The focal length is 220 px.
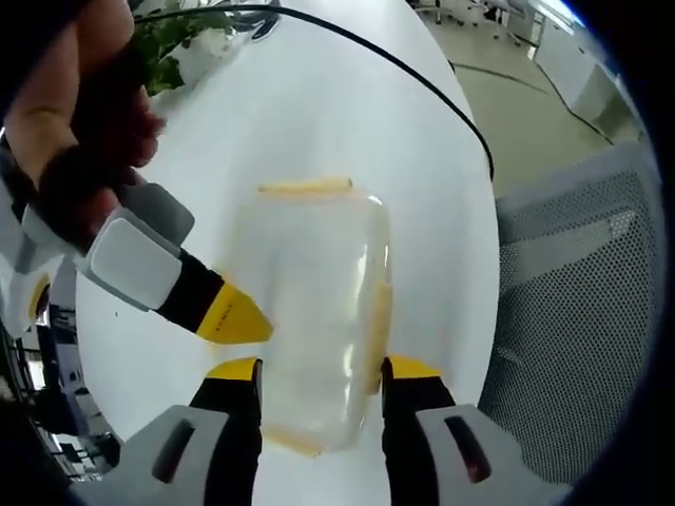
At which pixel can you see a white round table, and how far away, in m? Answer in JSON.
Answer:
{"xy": [316, 116], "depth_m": 0.234}

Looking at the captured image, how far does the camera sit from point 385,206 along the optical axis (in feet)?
0.65

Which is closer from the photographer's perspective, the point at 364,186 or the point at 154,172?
the point at 364,186

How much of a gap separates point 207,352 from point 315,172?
240 millimetres

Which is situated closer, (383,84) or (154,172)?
(383,84)

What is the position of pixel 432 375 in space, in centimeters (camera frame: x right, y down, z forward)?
(4.3, 5.2, 7.9)

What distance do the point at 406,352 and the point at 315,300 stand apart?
0.09 meters

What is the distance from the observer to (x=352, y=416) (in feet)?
0.54

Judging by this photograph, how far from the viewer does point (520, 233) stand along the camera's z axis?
0.519ft

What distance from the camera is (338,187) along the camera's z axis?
0.21m

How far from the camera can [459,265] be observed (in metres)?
0.17

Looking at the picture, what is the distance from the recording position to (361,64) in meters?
0.24

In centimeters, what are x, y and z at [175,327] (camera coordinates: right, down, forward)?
(-21.2, 9.8, 23.5)

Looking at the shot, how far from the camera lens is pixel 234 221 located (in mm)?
234

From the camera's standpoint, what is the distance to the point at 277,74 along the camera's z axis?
10.82 inches

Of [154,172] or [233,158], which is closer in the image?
[233,158]

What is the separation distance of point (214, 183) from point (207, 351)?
0.691 ft

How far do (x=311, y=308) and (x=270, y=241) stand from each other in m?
0.08
